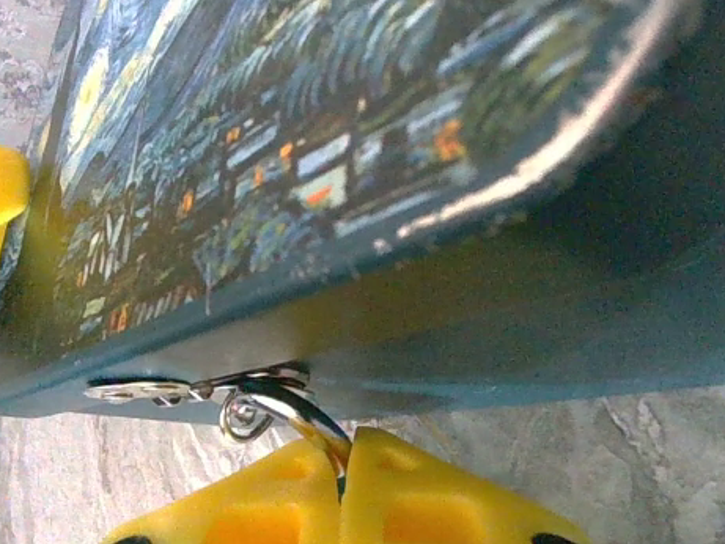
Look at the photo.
How long would a straight line from the thin silvery key at 321,436 to point 145,301 be? A rough figure will do. Spell it out.
=> Three centimetres.
Say whether the tiny greyish padlock at 241,414 is located less than 5 centimetres from the camera that shot this.
=> No.
Of point 43,18 and point 191,123, which has the smaller depth?
=> Point 191,123.
How far away does the thin silvery key at 321,436 sit from the point where this was shot? A rough figure will do. Spell it out.
=> Nine centimetres.
Which would the camera see as farther away: point 145,301 or point 346,99?
=> Point 145,301.
